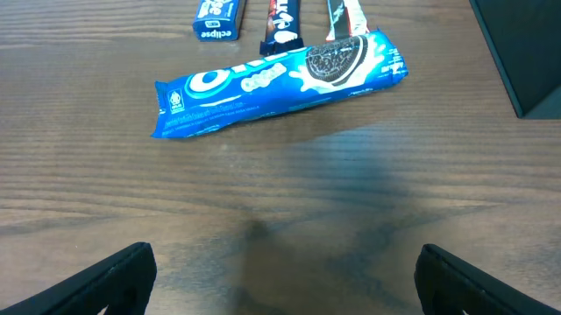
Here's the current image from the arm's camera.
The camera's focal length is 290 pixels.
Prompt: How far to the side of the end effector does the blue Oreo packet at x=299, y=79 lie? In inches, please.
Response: Right: 0.5 in

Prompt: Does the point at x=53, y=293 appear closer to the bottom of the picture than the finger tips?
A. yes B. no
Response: A

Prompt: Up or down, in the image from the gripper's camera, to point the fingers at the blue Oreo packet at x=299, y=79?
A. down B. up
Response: B

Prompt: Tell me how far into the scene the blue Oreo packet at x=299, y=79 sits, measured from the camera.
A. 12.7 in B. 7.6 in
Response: B

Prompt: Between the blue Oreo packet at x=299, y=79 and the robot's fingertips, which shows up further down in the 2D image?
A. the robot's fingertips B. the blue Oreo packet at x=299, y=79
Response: A

